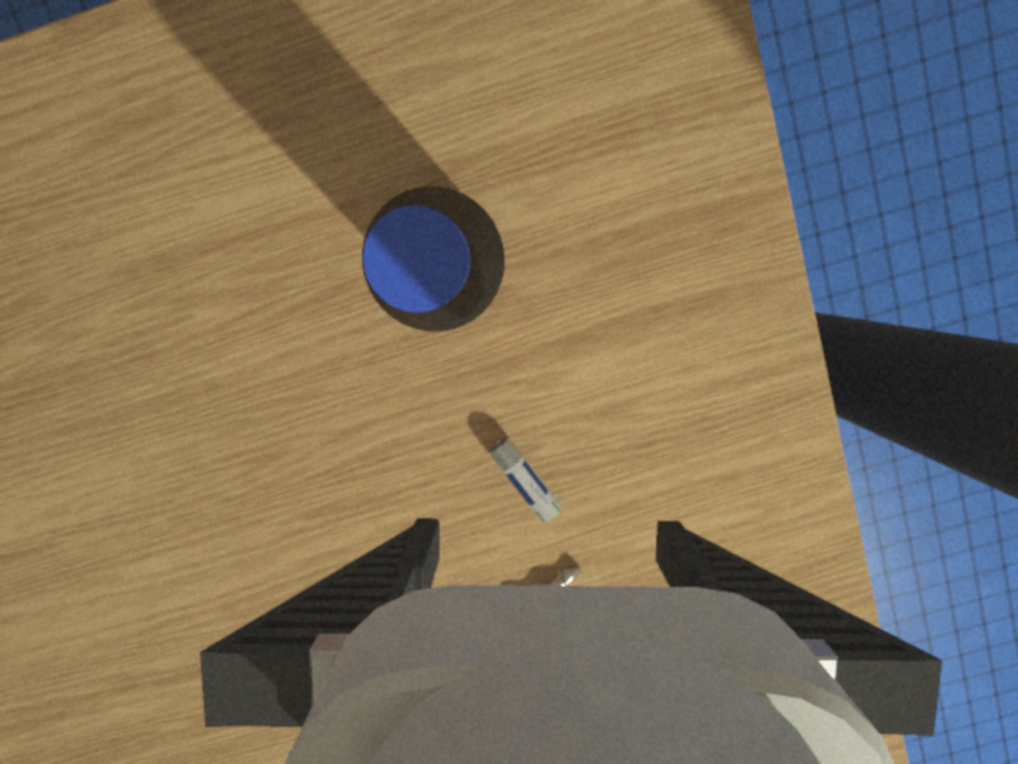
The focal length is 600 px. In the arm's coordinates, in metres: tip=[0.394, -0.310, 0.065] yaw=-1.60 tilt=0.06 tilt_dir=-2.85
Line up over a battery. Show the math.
Battery: at (525, 478)
Where the gripper would land: (527, 410)
Error right in the picture ≈ -0.001 m
Error up in the picture ≈ -0.035 m
Picture right, in the arm's axes = (cos(yaw), sin(yaw)) = (cos(-1.60), sin(-1.60)) = (-0.029, -1.000)
Picture up, in the arm's axes = (-sin(yaw), cos(yaw)) = (1.000, -0.029)
Move = error right · picture right + error up · picture up = -0.001 · (-0.029, -1.000) + (-0.035) · (1.000, -0.029) = (-0.035, 0.002) m
Goal = tip + move = (0.394, -0.310) + (-0.035, 0.002) = (0.359, -0.308) m
Distance to move = √((-0.035)² + 0.002²) = 0.035 m
Already lined up (within 0.02 m)? 0.035 ≥ 0.02, so no
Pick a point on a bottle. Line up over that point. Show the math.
Bottle: at (433, 259)
Where the gripper would land: (527, 410)
Error right in the picture ≈ -0.033 m
Error up in the picture ≈ 0.079 m
Picture right, in the arm's axes = (cos(yaw), sin(yaw)) = (cos(-1.60), sin(-1.60)) = (-0.029, -1.000)
Picture up, in the arm's axes = (-sin(yaw), cos(yaw)) = (1.000, -0.029)
Move = error right · picture right + error up · picture up = -0.033 · (-0.029, -1.000) + 0.079 · (1.000, -0.029) = (0.080, 0.031) m
Goal = tip + move = (0.394, -0.310) + (0.080, 0.031) = (0.474, -0.279) m
Distance to move = √(0.080² + 0.031²) = 0.086 m
Already lined up (within 0.02 m)? 0.086 ≥ 0.02, so no
